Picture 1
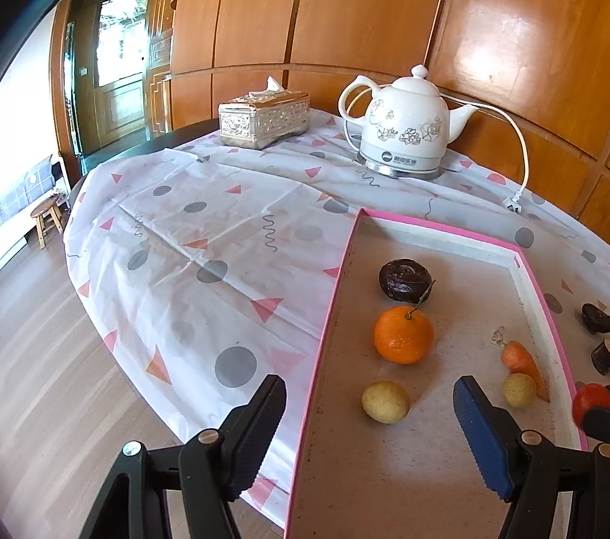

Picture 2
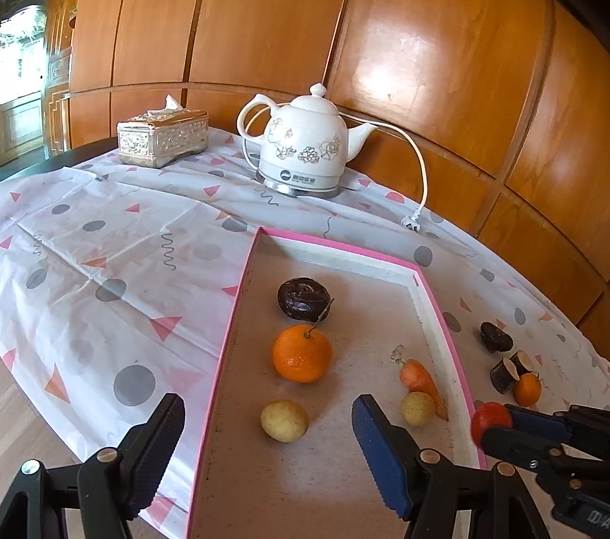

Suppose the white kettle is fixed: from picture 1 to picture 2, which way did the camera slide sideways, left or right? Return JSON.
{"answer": "right"}

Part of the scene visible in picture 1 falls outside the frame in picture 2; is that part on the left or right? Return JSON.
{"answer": "left"}

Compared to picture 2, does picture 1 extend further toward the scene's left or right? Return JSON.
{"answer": "left"}

